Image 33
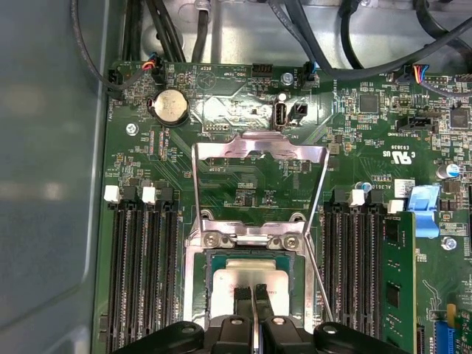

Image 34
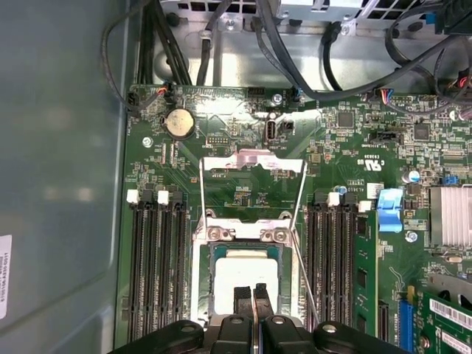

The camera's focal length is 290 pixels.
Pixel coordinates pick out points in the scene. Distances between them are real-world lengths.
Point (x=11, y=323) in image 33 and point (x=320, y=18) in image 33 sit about 23.8 cm from each other.
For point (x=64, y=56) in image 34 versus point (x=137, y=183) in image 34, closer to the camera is point (x=64, y=56) in image 34.
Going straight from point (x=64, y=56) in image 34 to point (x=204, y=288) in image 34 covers 16.2 cm.
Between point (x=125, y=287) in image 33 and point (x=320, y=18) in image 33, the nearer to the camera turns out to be point (x=125, y=287) in image 33.
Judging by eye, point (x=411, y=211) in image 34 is 21.4 cm from the camera.
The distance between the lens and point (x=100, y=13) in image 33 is 17.0 cm.
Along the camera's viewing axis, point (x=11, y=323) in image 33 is 10.9 cm out.
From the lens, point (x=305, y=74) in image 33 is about 17.3 cm away.
